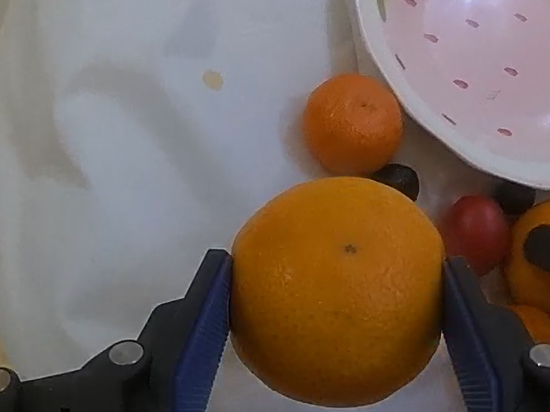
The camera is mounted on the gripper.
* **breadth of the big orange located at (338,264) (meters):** 0.05
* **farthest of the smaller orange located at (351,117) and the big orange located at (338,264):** smaller orange
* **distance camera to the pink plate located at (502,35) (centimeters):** 27
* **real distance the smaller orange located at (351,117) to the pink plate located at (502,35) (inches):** 5
